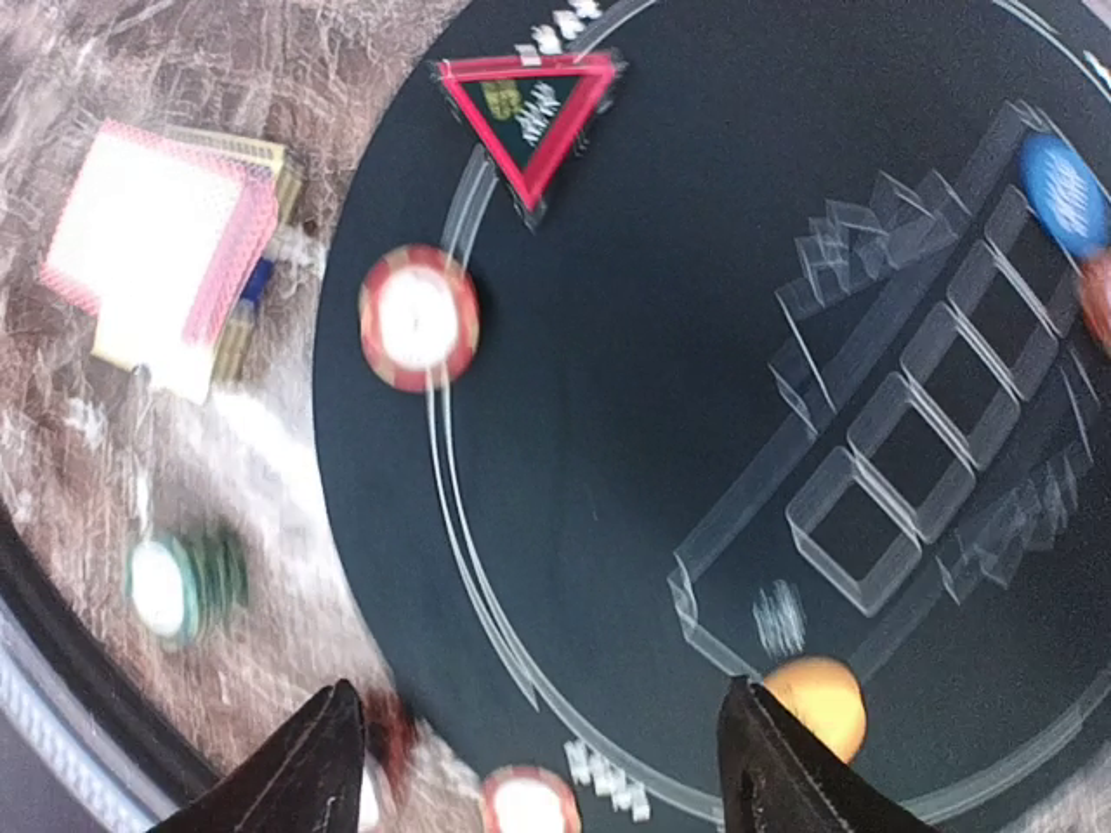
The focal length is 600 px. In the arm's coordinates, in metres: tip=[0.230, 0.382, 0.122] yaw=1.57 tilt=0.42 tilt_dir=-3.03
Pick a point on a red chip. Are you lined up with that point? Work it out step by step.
Red chip: at (419, 304)
Spot straight below the gripper: (558, 560)
Offset right in the image ~ -0.044 m
Offset up in the image ~ 0.085 m
Image right, in the arm's axes = (cos(yaw), sin(yaw)) = (cos(1.57), sin(1.57)) = (0.001, 1.000)
Image up, in the arm's axes = (-sin(yaw), cos(yaw)) = (-1.000, 0.001)
Move = offset right * image right + offset up * image up = -0.044 * (0.001, 1.000) + 0.085 * (-1.000, 0.001) = (-0.085, -0.044) m
Goal = tip + move = (0.230, 0.382) + (-0.085, -0.044) = (0.145, 0.338) m
Distance to move = sqrt((-0.085)**2 + (-0.044)**2) = 0.096 m
Lined up (within 0.02 m)? 0.096 >= 0.02, so no
